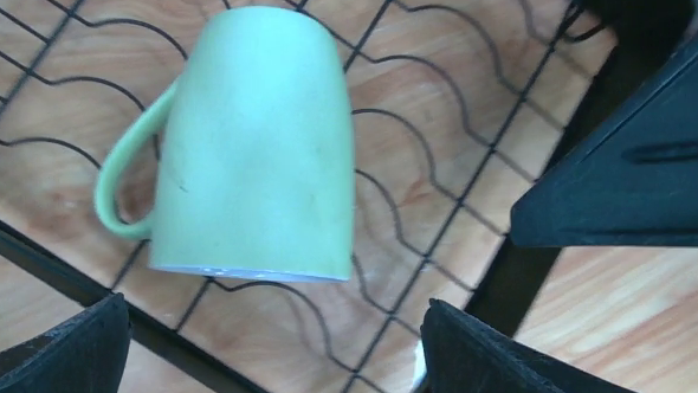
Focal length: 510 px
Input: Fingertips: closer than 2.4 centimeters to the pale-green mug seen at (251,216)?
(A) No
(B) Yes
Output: (A) No
